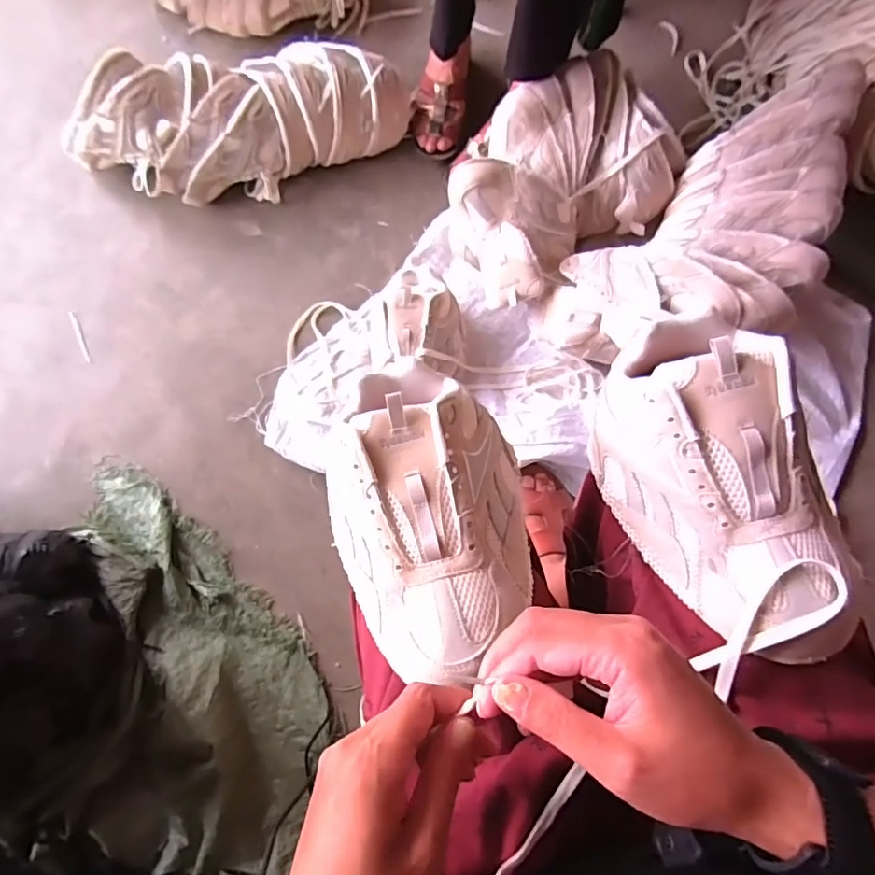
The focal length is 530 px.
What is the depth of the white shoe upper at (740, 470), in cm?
37.0
